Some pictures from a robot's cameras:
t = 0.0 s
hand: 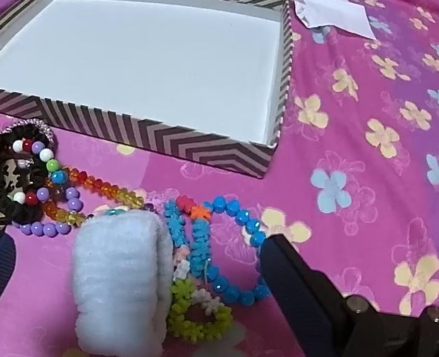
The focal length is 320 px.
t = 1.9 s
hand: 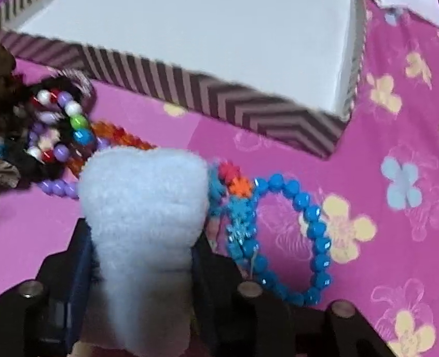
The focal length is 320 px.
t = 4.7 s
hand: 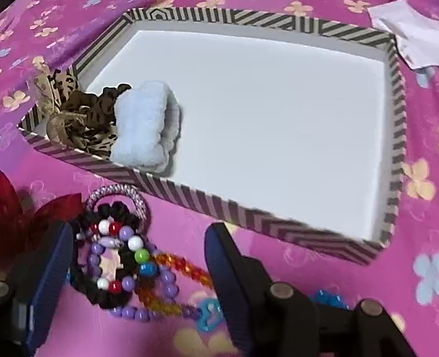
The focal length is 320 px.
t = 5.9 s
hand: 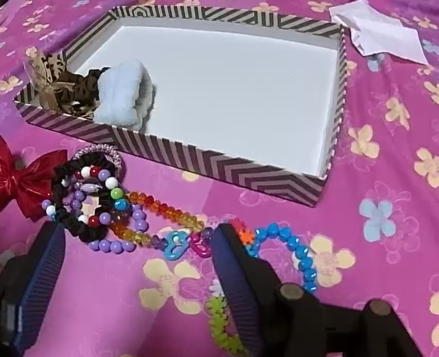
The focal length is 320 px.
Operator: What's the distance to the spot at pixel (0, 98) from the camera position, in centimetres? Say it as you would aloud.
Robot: thirty-six centimetres
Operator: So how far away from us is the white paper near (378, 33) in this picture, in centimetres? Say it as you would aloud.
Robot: thirty-five centimetres
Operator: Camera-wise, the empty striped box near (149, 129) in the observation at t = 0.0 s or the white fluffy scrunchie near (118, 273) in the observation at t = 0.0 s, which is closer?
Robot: the white fluffy scrunchie
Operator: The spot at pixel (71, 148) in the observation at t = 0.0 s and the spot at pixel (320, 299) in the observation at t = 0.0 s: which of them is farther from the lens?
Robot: the spot at pixel (71, 148) in the observation at t = 0.0 s
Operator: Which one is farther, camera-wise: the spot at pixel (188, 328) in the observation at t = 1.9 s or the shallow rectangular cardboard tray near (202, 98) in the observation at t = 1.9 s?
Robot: the shallow rectangular cardboard tray near (202, 98) in the observation at t = 1.9 s
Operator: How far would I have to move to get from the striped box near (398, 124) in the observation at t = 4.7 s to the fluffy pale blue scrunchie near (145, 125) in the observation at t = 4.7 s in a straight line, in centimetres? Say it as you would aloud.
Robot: twenty centimetres
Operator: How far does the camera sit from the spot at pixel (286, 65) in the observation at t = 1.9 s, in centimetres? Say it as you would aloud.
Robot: twenty-three centimetres
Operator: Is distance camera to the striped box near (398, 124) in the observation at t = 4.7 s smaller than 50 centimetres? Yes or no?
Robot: yes
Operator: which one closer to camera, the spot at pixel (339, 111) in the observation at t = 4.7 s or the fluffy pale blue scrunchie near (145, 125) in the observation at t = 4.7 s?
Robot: the fluffy pale blue scrunchie near (145, 125) in the observation at t = 4.7 s
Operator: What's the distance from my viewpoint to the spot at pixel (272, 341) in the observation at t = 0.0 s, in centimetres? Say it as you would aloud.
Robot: seventeen centimetres
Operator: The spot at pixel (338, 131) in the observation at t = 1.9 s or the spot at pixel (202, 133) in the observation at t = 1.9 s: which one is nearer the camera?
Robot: the spot at pixel (338, 131) in the observation at t = 1.9 s
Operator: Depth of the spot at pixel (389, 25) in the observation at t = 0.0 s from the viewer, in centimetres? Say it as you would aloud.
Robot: thirty-nine centimetres
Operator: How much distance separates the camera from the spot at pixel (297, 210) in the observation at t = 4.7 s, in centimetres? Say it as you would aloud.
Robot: twenty-three centimetres
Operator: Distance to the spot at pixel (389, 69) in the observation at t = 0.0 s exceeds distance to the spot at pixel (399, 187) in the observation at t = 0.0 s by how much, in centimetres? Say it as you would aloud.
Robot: nine centimetres
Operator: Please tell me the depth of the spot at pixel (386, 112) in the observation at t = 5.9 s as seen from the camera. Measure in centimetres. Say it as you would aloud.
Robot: twenty-nine centimetres
